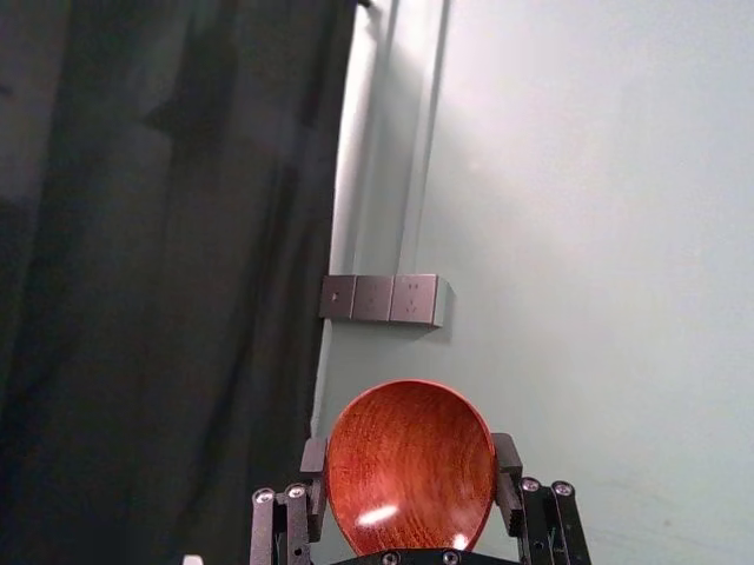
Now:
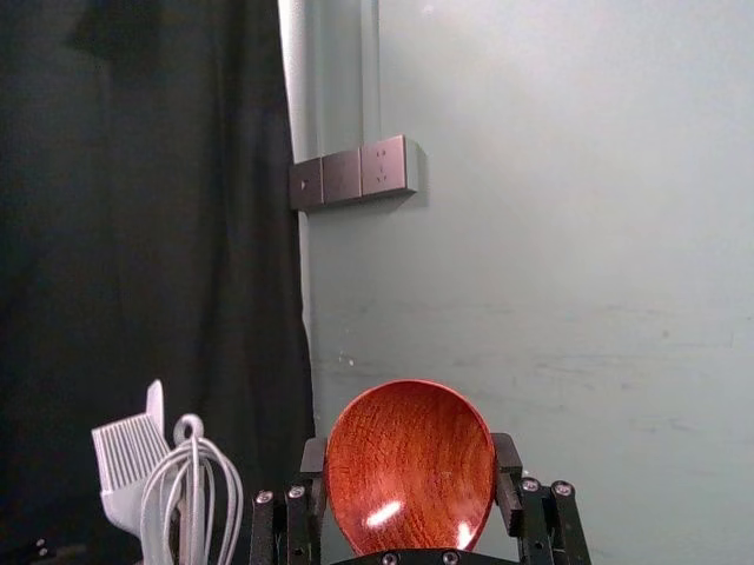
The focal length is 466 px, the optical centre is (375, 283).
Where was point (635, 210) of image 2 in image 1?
[650, 393]
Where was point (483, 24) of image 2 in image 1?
[524, 190]
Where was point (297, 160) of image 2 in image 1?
[332, 272]
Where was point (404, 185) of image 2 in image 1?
[431, 320]
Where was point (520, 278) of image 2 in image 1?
[531, 433]
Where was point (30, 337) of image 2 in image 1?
[49, 414]
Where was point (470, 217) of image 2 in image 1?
[490, 363]
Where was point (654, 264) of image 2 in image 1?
[664, 450]
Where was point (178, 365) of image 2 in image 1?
[182, 457]
